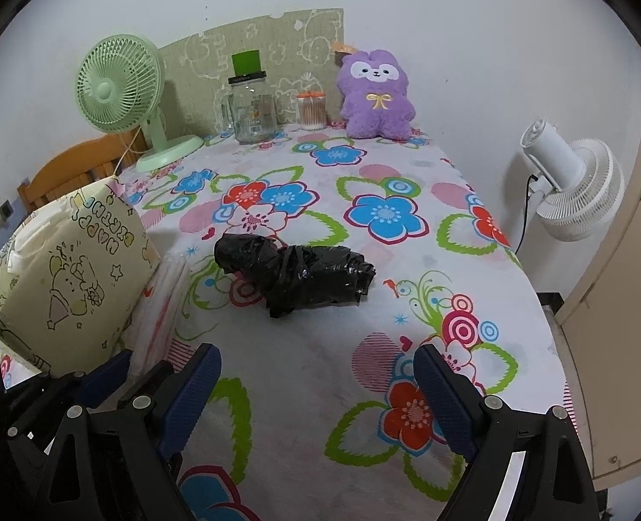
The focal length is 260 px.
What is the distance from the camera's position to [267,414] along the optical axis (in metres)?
0.124

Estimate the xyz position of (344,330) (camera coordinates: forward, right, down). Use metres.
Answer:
(0.162, 0.015, 0.044)

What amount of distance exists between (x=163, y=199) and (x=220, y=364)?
32.2 centimetres

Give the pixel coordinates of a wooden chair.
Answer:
(70,169)

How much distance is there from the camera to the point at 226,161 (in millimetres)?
408

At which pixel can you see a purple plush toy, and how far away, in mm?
(377,96), 398 mm

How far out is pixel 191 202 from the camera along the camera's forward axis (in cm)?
30.9

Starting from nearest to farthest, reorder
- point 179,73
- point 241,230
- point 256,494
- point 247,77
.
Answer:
point 256,494, point 241,230, point 247,77, point 179,73

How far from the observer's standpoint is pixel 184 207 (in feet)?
0.988

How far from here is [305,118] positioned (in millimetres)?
489

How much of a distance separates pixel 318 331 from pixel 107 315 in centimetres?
15.7

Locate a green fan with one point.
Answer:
[119,92]

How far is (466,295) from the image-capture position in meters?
0.174

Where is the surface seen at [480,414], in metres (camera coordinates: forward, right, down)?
(0.062, 0.051, 0.048)

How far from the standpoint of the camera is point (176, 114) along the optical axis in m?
0.542

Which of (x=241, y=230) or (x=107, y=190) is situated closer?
(x=107, y=190)

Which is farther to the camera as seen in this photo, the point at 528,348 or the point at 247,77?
the point at 247,77

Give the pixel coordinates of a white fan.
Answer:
(576, 186)

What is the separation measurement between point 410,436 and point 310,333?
0.286 ft

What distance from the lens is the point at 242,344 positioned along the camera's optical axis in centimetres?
15.9

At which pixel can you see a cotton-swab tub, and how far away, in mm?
(312,109), 469 mm

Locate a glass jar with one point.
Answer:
(252,109)

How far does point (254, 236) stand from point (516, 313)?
198mm
